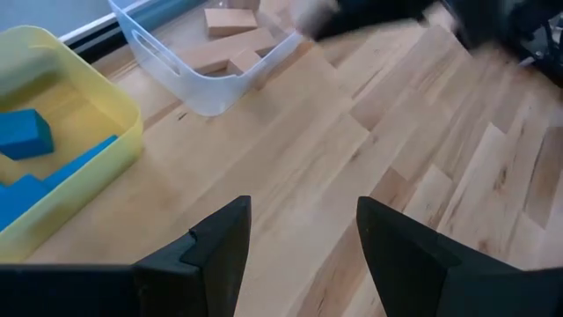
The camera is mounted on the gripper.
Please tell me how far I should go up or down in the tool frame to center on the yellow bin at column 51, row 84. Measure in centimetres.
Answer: up by 3.3cm
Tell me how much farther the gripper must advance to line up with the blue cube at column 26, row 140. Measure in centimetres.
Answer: 12.0cm
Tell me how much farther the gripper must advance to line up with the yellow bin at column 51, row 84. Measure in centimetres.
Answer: 18.1cm
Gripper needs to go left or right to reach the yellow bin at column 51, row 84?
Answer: left
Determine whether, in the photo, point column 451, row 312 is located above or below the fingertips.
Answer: below
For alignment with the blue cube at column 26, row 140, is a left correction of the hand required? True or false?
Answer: true
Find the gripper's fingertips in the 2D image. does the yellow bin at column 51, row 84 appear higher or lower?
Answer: higher
